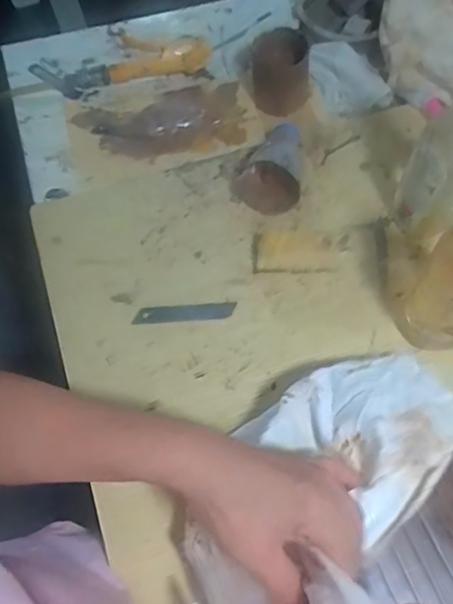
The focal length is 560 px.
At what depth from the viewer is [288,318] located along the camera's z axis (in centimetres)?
55.7

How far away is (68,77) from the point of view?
704 mm

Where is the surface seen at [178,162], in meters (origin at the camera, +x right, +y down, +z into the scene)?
(-0.054, -0.158, 0.644)

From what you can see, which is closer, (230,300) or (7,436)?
(7,436)

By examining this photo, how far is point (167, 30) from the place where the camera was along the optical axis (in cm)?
74.8

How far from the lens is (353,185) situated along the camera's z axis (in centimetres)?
61.8

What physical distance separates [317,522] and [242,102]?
20.10 inches

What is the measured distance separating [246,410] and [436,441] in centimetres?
17.5

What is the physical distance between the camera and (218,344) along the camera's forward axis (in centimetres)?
54.7

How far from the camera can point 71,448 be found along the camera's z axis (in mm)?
356

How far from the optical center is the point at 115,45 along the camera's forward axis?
2.353 feet

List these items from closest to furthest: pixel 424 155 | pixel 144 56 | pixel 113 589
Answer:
pixel 113 589 → pixel 424 155 → pixel 144 56

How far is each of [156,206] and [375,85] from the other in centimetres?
30.7

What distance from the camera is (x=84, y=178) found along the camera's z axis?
0.66 metres

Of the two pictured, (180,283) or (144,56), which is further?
(144,56)

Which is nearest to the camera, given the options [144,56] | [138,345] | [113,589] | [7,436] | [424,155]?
[7,436]

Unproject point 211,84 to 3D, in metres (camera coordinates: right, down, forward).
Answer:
(-0.018, -0.271, 0.707)

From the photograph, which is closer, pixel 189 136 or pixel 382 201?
pixel 382 201

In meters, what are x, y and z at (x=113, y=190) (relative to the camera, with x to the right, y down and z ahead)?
(-0.125, -0.124, 0.635)

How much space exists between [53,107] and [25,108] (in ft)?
0.11

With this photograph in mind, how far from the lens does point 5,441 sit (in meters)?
0.36

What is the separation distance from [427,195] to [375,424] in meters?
0.23

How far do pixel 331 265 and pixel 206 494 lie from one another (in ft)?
1.01
